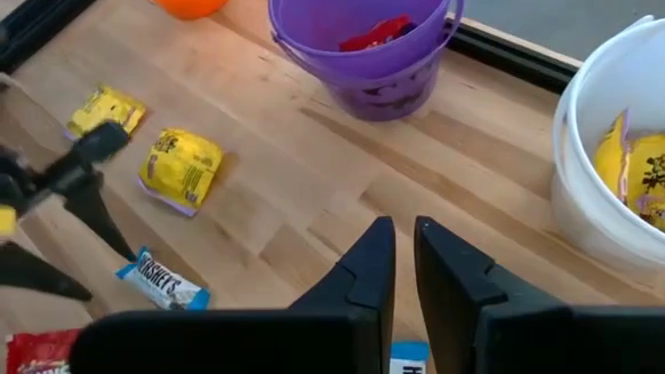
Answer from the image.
Between the white cup at (640, 158) and the image centre, which has the smaller pixel x-coordinate, the object or the centre? Format: JSON
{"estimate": "the centre"}
If the wrist camera were rolled a half turn about its viewing axis before the shot, which side of the white cup at (640, 158) would the purple cup at (366, 31) appear on, left or right? Format: JSON
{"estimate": "right"}
If a horizontal line swept up the image from its bottom edge, which would it touch first, the purple cup at (366, 31) or the white cup at (640, 158)? Format: JSON
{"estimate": "the white cup"}
